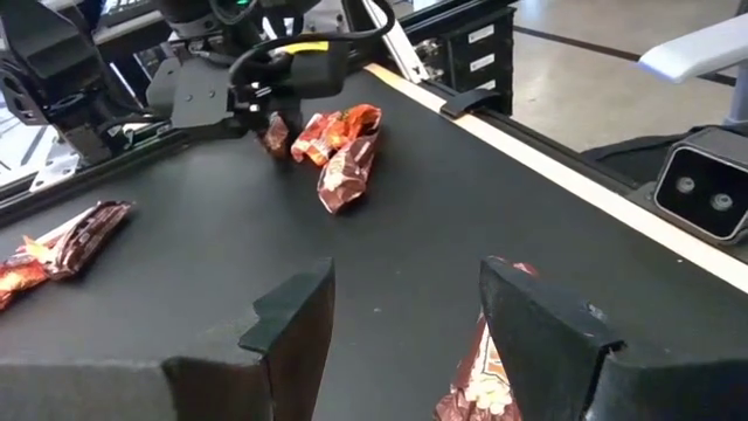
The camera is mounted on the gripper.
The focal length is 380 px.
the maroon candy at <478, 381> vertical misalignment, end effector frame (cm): 7.7 down
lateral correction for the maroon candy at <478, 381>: right
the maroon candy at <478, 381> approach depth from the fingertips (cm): 4.1
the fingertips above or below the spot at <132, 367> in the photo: above
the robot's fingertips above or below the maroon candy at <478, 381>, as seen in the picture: above
